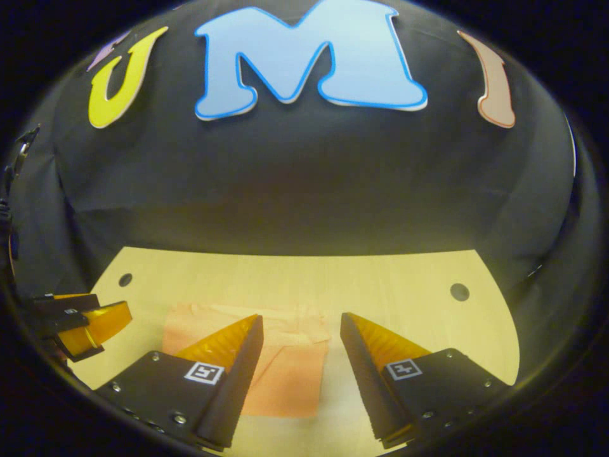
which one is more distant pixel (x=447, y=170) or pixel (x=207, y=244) Pixel (x=207, y=244)
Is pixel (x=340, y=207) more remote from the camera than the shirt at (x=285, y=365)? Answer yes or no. Yes
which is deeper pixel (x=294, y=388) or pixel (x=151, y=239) Pixel (x=151, y=239)
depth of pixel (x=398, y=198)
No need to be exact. 37 centimeters
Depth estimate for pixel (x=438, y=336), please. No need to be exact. 27 centimeters
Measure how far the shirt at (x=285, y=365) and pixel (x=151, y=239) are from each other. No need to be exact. 55 centimeters
